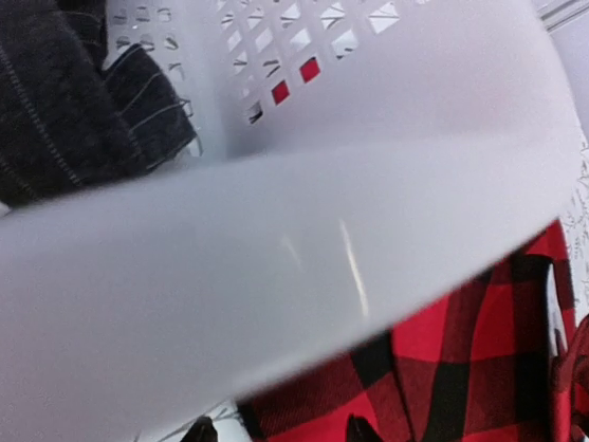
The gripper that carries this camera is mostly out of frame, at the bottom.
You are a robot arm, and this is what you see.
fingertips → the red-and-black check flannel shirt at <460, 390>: 10.0 centimeters
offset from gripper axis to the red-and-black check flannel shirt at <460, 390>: 8.4 centimeters right; 3.5 centimeters down
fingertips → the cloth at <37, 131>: 9.6 centimeters
